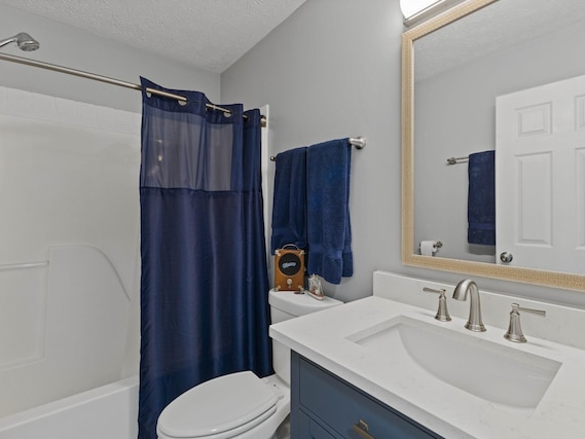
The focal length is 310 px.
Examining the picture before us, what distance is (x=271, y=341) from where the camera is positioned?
1796 millimetres

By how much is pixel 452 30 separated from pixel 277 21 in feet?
3.62

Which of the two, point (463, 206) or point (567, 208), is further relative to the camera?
point (463, 206)

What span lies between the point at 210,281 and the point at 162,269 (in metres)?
0.25

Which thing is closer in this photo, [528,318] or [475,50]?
[528,318]

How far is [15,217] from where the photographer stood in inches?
67.4

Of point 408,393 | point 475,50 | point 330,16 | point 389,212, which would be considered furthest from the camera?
point 330,16

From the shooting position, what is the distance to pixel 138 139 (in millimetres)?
2092

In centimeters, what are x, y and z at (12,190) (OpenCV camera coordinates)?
(-148, -15, 171)

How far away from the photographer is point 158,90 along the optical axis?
154 cm

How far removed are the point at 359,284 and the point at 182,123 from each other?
1191 mm

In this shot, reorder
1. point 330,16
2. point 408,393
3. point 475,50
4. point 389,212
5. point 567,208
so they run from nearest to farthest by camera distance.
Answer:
point 408,393 → point 567,208 → point 475,50 → point 389,212 → point 330,16

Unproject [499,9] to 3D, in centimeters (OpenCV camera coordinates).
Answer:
(66, -67, 97)

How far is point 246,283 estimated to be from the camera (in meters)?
1.79

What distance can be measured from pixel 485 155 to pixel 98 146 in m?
2.06

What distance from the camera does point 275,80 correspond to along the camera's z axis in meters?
1.92

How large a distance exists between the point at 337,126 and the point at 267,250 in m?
0.87

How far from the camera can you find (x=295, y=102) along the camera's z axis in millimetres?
1764

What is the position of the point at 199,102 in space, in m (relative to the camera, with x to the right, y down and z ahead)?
(-0.48, -0.62, 1.66)

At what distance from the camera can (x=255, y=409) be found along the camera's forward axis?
3.92ft

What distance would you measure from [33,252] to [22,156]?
0.52 m

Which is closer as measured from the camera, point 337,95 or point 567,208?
point 567,208

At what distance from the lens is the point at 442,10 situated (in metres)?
1.11
